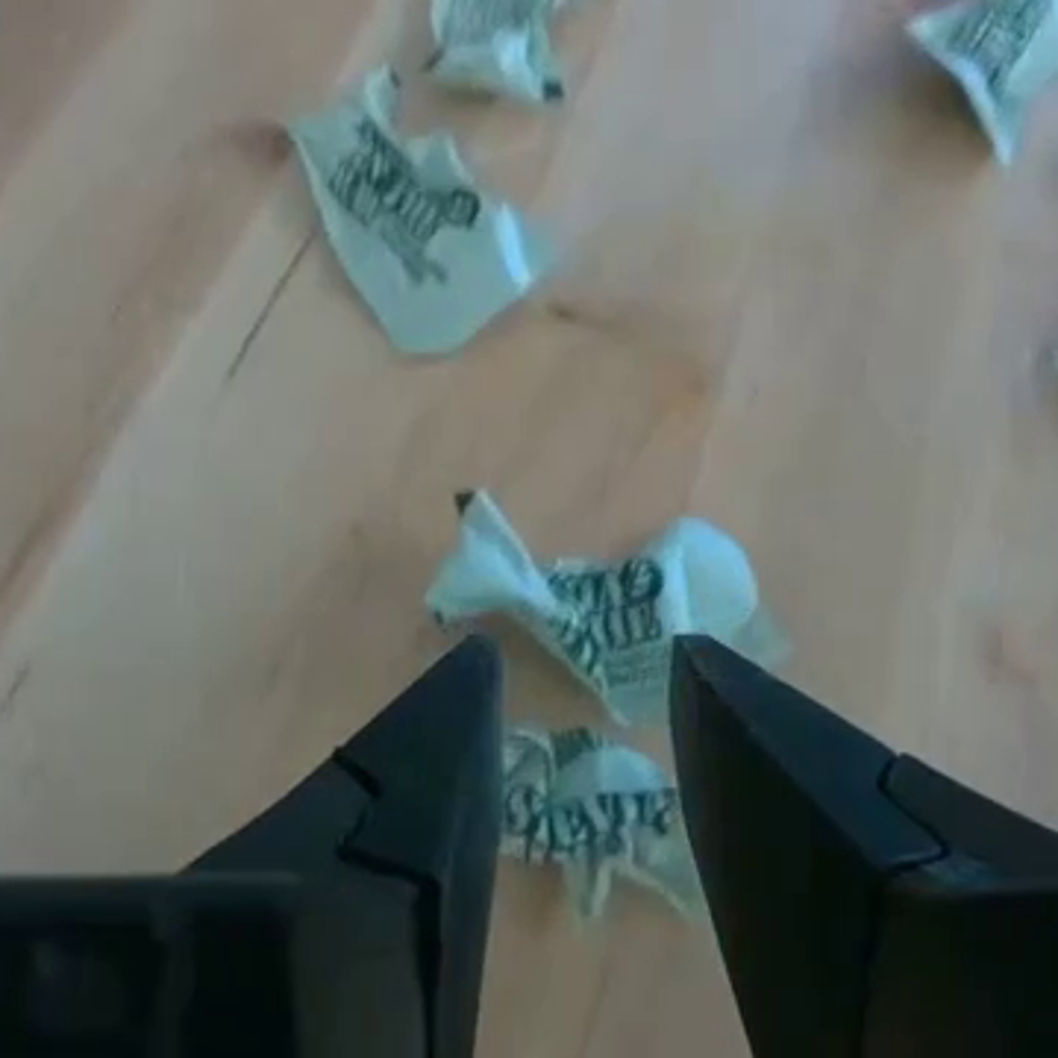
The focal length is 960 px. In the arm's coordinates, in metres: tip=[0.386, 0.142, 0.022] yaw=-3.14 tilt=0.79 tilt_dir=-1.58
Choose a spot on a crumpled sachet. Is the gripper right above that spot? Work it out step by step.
Crumpled sachet: at (598, 601)
Spot straight below the gripper: (591, 731)
Offset right in the picture ~ 0.002 m
Offset up in the picture ~ 0.020 m
Picture right, in the arm's axes = (cos(yaw), sin(yaw)) = (cos(-3.14), sin(-3.14)) = (-1.000, -0.002)
Picture up, in the arm's axes = (-sin(yaw), cos(yaw)) = (0.002, -1.000)
Move = offset right * picture right + offset up * picture up = 0.002 * (-1.000, -0.002) + 0.020 * (0.002, -1.000) = (-0.002, -0.020) m
Target = tip + move = (0.386, 0.142) + (-0.002, -0.020) = (0.384, 0.122) m
Length of the move = sqrt((-0.002)**2 + (-0.020)**2) = 0.02010 m
Lined up (within 0.02 m)? 0.02010 >= 0.02, so no
